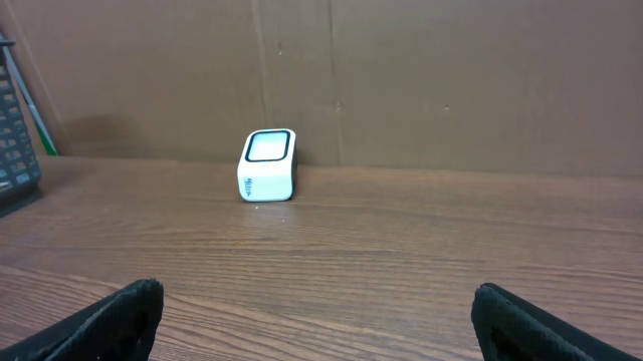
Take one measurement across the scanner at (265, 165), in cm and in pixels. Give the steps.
Physical span ≈ 9.3 cm
Edges: (238, 165), (295, 165)
Span in the image = 295 - 238 = 57 px
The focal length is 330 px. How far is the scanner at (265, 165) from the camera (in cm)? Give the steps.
Distance from the camera = focal length · physical span / span in the image = 330 · 9.3 / 57 = 53.8 cm
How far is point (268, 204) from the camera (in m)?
0.534
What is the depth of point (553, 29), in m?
0.460
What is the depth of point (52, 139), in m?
0.897
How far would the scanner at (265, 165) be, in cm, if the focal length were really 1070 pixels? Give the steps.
Distance from the camera = focal length · physical span / span in the image = 1070 · 9.3 / 57 = 174.6 cm
